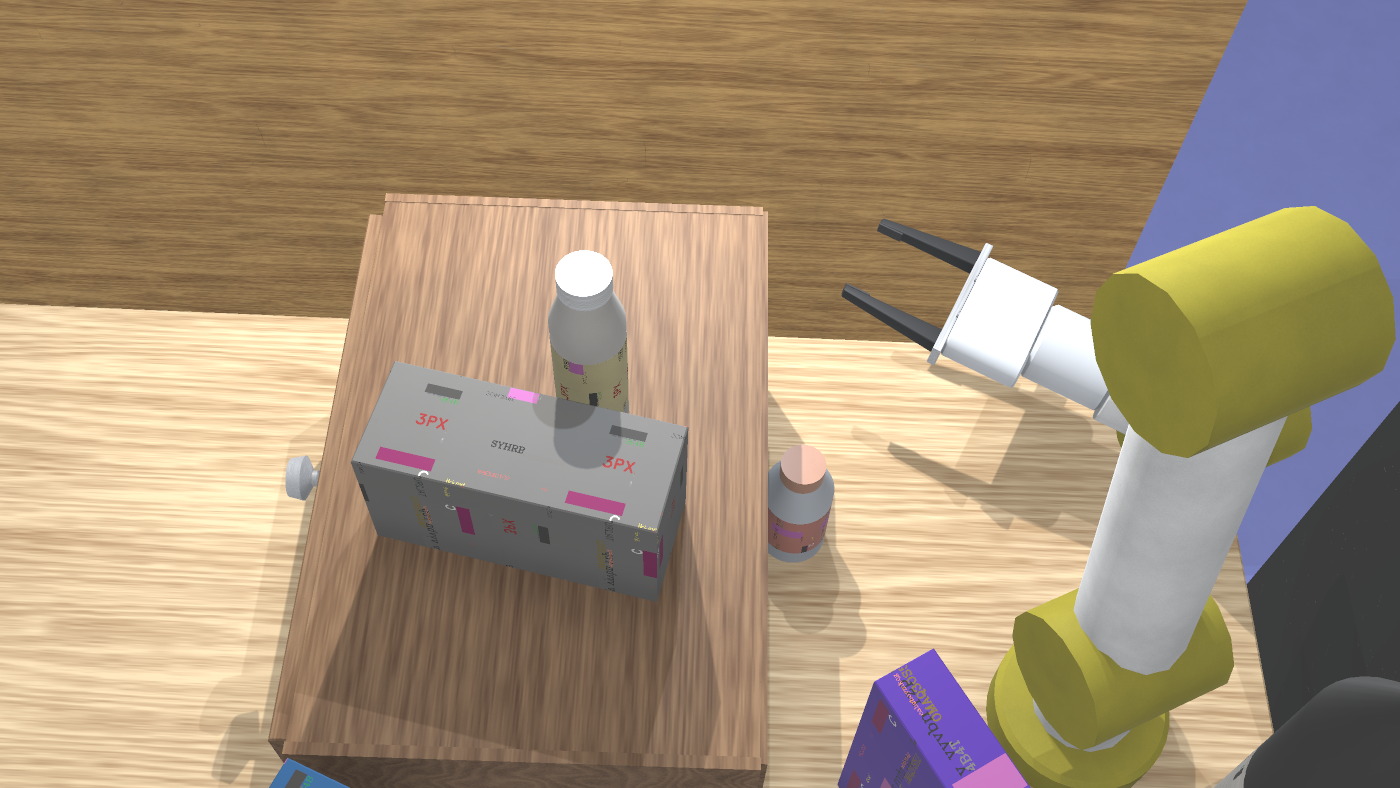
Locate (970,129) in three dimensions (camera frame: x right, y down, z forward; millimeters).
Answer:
(230, -224, 1211)

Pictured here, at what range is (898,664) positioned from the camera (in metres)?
0.97

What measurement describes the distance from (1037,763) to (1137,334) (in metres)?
0.38

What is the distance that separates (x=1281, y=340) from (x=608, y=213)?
0.47 m

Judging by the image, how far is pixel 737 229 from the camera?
3.056 ft

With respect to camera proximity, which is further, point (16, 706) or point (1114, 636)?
point (16, 706)

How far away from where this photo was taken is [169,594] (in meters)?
0.98

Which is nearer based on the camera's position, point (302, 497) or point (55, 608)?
point (302, 497)

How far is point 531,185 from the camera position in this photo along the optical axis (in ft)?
4.24

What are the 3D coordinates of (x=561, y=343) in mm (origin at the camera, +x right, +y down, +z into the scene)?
(-74, -27, 767)

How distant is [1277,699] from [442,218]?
37.87 inches

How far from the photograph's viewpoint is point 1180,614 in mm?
759

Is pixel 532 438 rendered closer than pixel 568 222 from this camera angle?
Yes

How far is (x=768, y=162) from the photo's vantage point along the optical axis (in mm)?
1255

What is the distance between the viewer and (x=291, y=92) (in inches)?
47.30

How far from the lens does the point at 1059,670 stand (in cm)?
82.5

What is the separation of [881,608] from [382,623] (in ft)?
1.21
